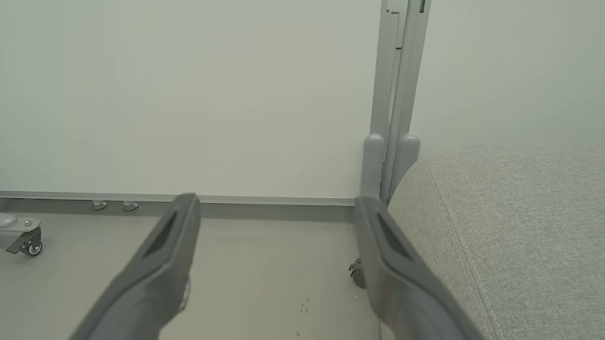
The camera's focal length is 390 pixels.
Estimate the real-world distance between the spot at pixel (256, 167) and the spot at pixel (275, 64). Measure in mm.
230

How far back from the lens is the spot at pixel (256, 167)? Measure in mm.
854

farther from camera: the spot at pixel (422, 234) than the spot at pixel (189, 51)? (yes/no)
no

Which one is less deep in the scene, the spot at pixel (275, 64) or the spot at pixel (254, 176)?
spot at pixel (275, 64)

Depth reading at the spot at pixel (319, 97)? Measure in mm.
774

Where along the depth axis is the spot at pixel (411, 304), counting from the camera? Measure in mm.
78

